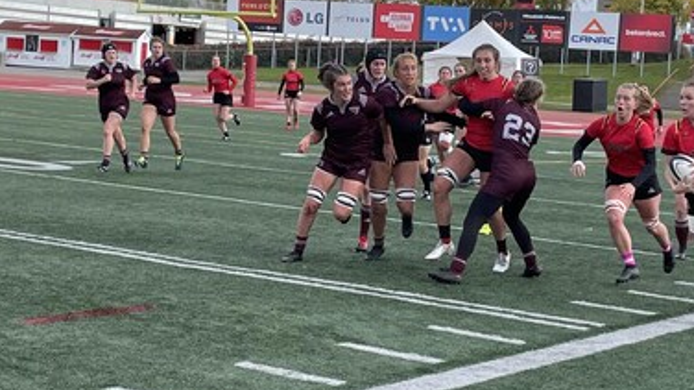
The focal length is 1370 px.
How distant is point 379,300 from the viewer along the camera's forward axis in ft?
31.6

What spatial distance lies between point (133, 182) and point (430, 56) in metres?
30.7

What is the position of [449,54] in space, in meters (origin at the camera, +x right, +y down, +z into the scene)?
(3.39, -4.65, 45.41)

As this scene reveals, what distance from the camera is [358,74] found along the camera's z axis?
452 inches

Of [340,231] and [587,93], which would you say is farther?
[587,93]

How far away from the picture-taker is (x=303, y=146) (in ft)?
37.2

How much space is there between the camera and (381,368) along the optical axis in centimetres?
750

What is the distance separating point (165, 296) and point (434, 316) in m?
1.83

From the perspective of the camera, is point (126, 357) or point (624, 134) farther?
point (624, 134)

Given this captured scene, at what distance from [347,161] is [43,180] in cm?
651

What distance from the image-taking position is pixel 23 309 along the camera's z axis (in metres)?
8.61

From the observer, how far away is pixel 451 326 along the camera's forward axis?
882cm

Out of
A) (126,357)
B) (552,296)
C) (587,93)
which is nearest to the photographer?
(126,357)

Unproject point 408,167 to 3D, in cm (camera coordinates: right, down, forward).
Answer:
(54, -24, 1190)

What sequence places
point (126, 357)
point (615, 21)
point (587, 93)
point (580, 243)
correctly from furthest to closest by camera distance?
point (615, 21) → point (587, 93) → point (580, 243) → point (126, 357)

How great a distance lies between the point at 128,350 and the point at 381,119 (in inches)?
177

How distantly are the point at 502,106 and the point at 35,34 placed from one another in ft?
201

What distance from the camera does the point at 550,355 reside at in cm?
807

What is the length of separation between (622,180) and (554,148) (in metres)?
16.8

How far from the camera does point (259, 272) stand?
1058 centimetres

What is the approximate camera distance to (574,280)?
36.4 feet

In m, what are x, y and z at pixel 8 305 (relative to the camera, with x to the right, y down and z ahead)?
(-2.14, 0.70, 8.71)

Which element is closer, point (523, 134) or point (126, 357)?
point (126, 357)
